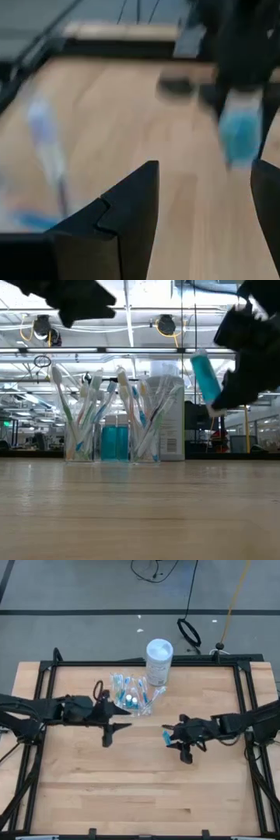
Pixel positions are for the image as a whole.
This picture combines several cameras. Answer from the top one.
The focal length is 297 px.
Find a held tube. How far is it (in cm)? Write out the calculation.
Location: (241, 130)
Edge pixels: (240, 92), (240, 167)
Span in pixels = 167 - 92 = 75 px
True span ≈ 7.6 cm
Distance from the camera = focal length × true span / span in pixels = 297 × 7.6 / 75 = 30.1 cm
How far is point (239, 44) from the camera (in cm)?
26.9
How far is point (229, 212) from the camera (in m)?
0.36
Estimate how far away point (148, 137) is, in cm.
46.0
